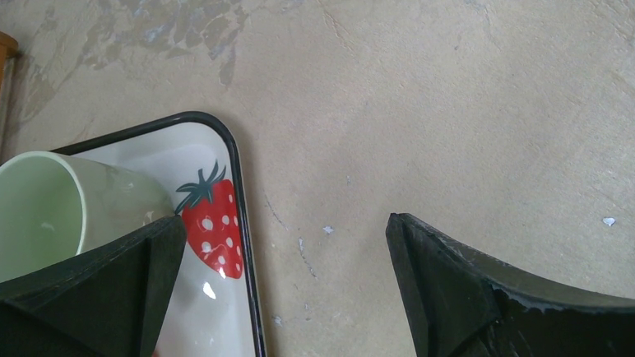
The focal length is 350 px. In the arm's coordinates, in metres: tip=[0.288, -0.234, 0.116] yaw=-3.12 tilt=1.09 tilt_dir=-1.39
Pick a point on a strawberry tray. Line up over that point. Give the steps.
Strawberry tray: pixel (180, 147)
Going straight down, the gripper lands at: (336, 232)
Error right in the image ~ -0.122 m
Error up in the image ~ 0.067 m
Image right, in the arm's axes = (cos(yaw), sin(yaw)) = (cos(-3.12), sin(-3.12)) = (-1.000, -0.022)
Image up, in the arm's axes = (-sin(yaw), cos(yaw)) = (0.022, -1.000)
Move = error right * image right + error up * image up = -0.122 * (-1.000, -0.022) + 0.067 * (0.022, -1.000) = (0.123, -0.064) m
Goal = tip + move = (0.288, -0.234) + (0.123, -0.064) = (0.411, -0.298) m
Distance to move = sqrt(0.123**2 + (-0.064)**2) = 0.139 m
Lined up before the move (within 0.02 m)? 0.139 >= 0.02, so no
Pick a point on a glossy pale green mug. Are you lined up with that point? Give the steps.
Glossy pale green mug: pixel (61, 204)
Going straight down, the gripper lands at: (336, 232)
Error right in the image ~ -0.180 m
Error up in the image ~ 0.018 m
Image right, in the arm's axes = (cos(yaw), sin(yaw)) = (cos(-3.12), sin(-3.12)) = (-1.000, -0.022)
Image up, in the arm's axes = (-sin(yaw), cos(yaw)) = (0.022, -1.000)
Move = error right * image right + error up * image up = -0.180 * (-1.000, -0.022) + 0.018 * (0.022, -1.000) = (0.180, -0.014) m
Goal = tip + move = (0.288, -0.234) + (0.180, -0.014) = (0.468, -0.248) m
Distance to move = sqrt(0.180**2 + (-0.014)**2) = 0.181 m
Lined up (within 0.02 m)? 0.181 >= 0.02, so no
